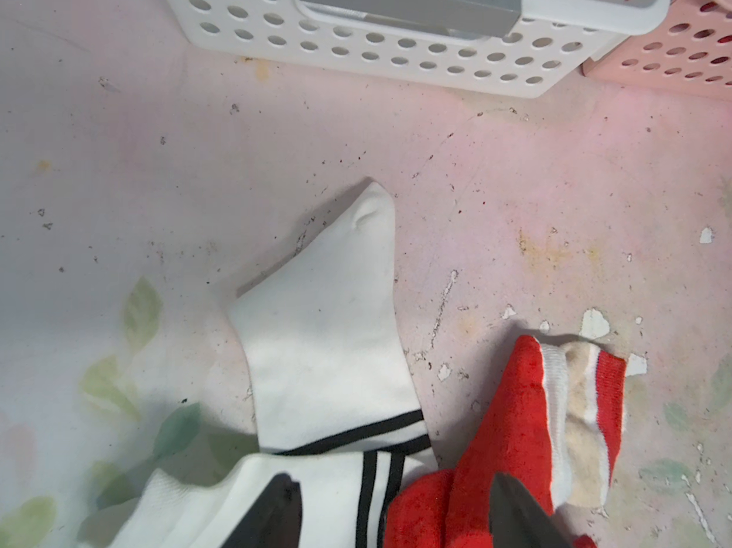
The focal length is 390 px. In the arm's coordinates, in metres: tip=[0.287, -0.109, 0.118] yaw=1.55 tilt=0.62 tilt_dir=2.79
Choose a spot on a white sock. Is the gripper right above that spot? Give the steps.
White sock: at (322, 354)
Going straight down, the gripper lands at: (349, 387)
Offset right in the image ≈ -0.013 m
Offset up in the image ≈ 0.016 m
Image right, in the arm's axes = (cos(yaw), sin(yaw)) = (cos(1.55), sin(1.55)) = (0.021, 1.000)
Image up, in the arm's axes = (-sin(yaw), cos(yaw)) = (-1.000, 0.021)
Move = offset right · image right + offset up · image up = -0.013 · (0.021, 1.000) + 0.016 · (-1.000, 0.021) = (-0.016, -0.013) m
Target = tip + move = (0.287, -0.109) + (-0.016, -0.013) = (0.271, -0.122) m
Length of the move = √((-0.016)² + (-0.013)²) = 0.021 m
Lined up (within 0.02 m)? 0.021 ≥ 0.02, so no
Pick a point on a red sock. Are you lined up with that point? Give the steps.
Red sock: at (498, 414)
Going straight down, the gripper lands at: (349, 387)
Offset right in the image ≈ 0.070 m
Offset up in the image ≈ -0.012 m
Image right, in the arm's axes = (cos(yaw), sin(yaw)) = (cos(1.55), sin(1.55)) = (0.021, 1.000)
Image up, in the arm's axes = (-sin(yaw), cos(yaw)) = (-1.000, 0.021)
Move = offset right · image right + offset up · image up = 0.070 · (0.021, 1.000) + (-0.012) · (-1.000, 0.021) = (0.013, 0.070) m
Target = tip + move = (0.287, -0.109) + (0.013, 0.070) = (0.300, -0.039) m
Length of the move = √(0.013² + 0.070²) = 0.071 m
Lined up (within 0.02 m)? 0.071 ≥ 0.02, so no
